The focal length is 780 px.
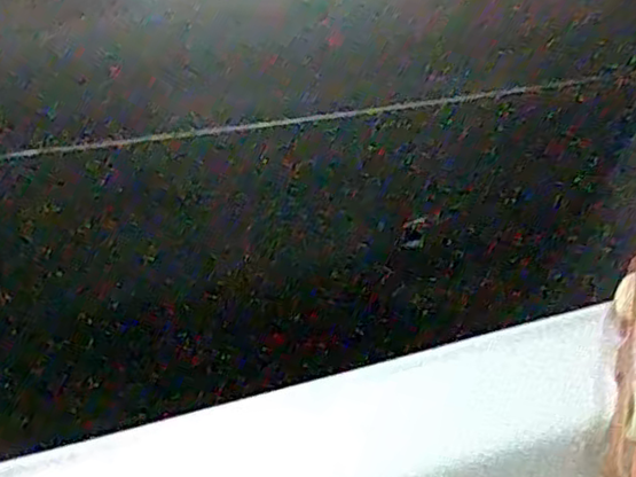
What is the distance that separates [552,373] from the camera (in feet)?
1.210

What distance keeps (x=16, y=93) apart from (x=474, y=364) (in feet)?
0.825

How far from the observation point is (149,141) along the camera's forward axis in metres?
0.401

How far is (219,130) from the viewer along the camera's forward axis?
1.333ft

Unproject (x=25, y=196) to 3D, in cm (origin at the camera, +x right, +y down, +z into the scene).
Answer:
(-15.1, -2.2, 40.4)

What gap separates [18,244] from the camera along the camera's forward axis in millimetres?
415

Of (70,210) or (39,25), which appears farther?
(70,210)

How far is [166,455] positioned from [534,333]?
0.183 meters

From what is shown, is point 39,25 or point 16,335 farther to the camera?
point 16,335

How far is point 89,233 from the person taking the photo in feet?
1.375

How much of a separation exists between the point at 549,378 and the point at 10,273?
0.284m

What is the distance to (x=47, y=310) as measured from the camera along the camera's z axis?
1.419ft

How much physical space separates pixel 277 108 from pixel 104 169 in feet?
0.311

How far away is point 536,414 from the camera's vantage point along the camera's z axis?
0.362 metres

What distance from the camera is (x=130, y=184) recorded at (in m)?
0.411

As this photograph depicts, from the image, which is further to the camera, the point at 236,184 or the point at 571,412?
the point at 236,184

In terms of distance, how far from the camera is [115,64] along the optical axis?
370 millimetres

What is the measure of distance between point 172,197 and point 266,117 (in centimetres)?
6.7

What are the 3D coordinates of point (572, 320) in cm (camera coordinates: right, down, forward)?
(12.5, 4.0, 38.3)

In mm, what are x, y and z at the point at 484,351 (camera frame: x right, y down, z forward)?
(80, 54, 373)

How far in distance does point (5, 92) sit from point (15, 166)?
4.2cm
